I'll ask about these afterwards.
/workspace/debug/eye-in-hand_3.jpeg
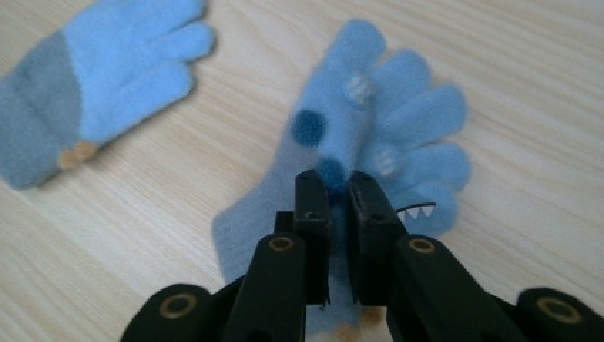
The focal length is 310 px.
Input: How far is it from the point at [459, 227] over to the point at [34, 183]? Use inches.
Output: 8.2 in
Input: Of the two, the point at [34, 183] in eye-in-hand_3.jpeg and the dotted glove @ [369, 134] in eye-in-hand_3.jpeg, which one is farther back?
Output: The point at [34, 183] in eye-in-hand_3.jpeg
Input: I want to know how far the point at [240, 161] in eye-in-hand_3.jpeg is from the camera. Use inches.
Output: 6.2 in
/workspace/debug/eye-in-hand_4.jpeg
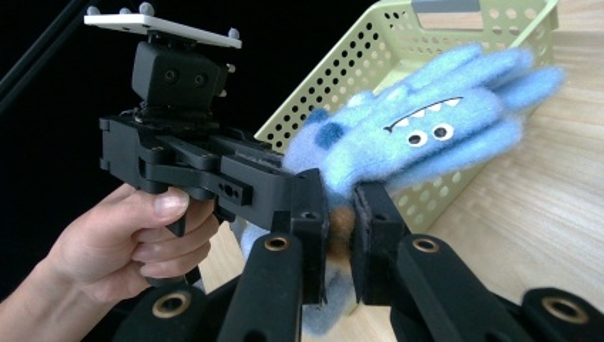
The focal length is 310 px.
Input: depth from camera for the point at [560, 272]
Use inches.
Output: 7.5 in
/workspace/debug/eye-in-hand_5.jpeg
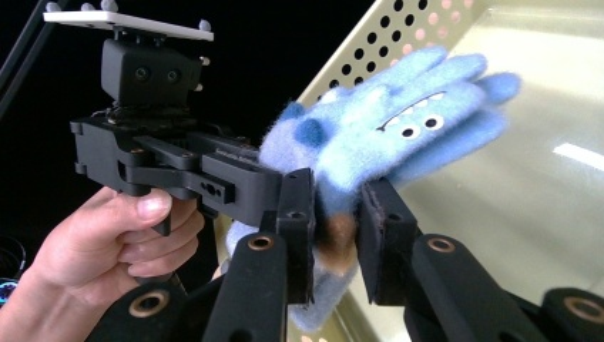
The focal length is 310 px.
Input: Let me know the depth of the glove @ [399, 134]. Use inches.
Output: 3.4 in
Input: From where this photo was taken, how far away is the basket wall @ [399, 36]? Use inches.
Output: 9.6 in
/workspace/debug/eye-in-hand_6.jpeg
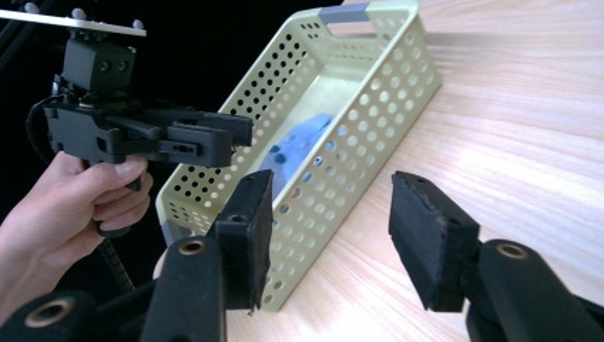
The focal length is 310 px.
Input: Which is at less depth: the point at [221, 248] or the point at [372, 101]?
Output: The point at [221, 248]
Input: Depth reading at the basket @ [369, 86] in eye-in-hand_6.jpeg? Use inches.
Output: 9.3 in
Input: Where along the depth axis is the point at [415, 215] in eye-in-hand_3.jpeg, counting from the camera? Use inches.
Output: 3.9 in
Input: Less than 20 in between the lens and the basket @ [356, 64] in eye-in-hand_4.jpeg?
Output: Yes
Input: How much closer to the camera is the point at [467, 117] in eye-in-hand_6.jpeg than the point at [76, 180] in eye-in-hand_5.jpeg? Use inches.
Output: 20.8 in
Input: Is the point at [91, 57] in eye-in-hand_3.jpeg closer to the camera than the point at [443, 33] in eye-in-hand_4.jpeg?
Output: Yes
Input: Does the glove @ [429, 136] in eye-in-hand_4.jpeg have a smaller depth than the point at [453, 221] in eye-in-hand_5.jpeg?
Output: Yes
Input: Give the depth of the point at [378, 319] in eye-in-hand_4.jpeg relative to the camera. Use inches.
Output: 9.6 in
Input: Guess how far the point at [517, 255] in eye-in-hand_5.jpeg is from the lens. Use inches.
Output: 6.5 in
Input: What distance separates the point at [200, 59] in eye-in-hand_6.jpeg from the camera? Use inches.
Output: 33.2 in
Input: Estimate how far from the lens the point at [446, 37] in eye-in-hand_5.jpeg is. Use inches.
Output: 10.0 in
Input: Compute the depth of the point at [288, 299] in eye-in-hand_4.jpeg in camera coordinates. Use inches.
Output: 1.8 in
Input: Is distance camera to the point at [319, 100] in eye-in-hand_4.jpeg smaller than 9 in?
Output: No
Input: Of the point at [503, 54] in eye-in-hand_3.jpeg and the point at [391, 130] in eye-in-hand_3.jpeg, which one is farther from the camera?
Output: The point at [503, 54] in eye-in-hand_3.jpeg
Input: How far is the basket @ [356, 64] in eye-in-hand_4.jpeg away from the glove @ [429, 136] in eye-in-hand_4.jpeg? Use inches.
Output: 12.9 in
